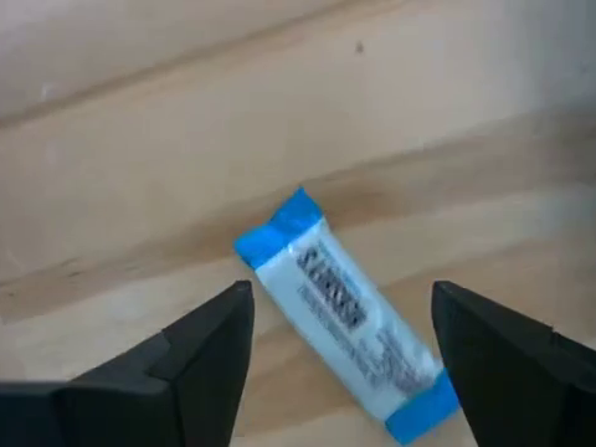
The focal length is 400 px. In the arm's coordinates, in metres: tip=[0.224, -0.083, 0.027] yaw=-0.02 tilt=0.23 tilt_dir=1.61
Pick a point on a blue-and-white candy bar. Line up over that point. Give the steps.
Blue-and-white candy bar: at (342, 325)
Spot straight below the gripper: (338, 271)
Gap right in the image ≈ 0.001 m
Gap up in the image ≈ -0.019 m
Image right, in the arm's axes = (cos(yaw), sin(yaw)) = (cos(-0.02), sin(-0.02)) = (1.000, -0.020)
Image up, in the arm's axes = (-sin(yaw), cos(yaw)) = (0.020, 1.000)
Move = gap right * image right + gap up * image up = 0.001 * (1.000, -0.020) + (-0.019) * (0.020, 1.000) = (0.001, -0.019) m
Target = tip + move = (0.224, -0.083) + (0.001, -0.019) = (0.225, -0.102) m
Length of the move = sqrt(0.001^2 + (-0.019)^2) = 0.019 m
Lined up before the move (within 0.02 m)? 0.019 < 0.02, so yes
